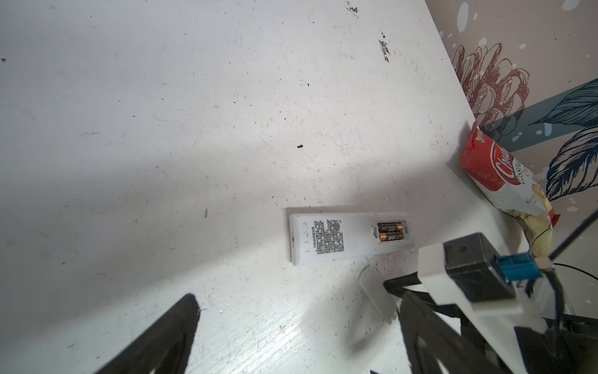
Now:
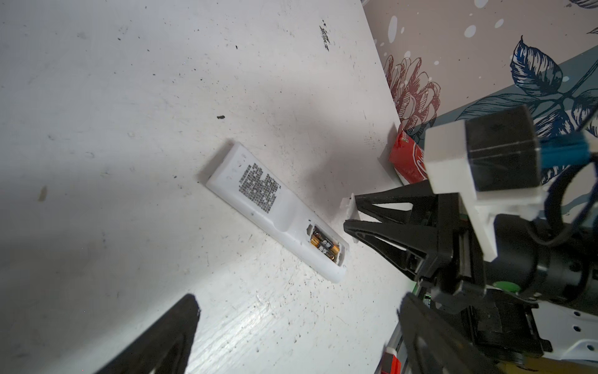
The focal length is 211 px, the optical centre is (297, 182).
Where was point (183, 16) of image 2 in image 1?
[270, 71]
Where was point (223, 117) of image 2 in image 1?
[302, 146]
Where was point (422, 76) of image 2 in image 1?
[504, 63]
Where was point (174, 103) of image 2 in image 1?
[269, 141]
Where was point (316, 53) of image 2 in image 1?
[376, 69]
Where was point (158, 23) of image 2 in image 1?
[255, 83]
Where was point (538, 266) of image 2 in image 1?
out of view
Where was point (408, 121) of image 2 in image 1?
[486, 115]
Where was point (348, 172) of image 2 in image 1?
[412, 181]
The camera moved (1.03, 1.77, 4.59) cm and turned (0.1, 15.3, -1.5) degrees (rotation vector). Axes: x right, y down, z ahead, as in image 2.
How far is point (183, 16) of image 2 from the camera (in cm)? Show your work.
Match in image 1: (270, 71)
Lens distortion: small, but non-square pixels can throw off triangulation
Depth by eye ≈ 20.4 cm
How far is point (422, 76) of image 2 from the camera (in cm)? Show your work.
Match in image 1: (504, 63)
Lens distortion: small, but non-square pixels can throw off triangulation
Depth by eye ≈ 59.4 cm
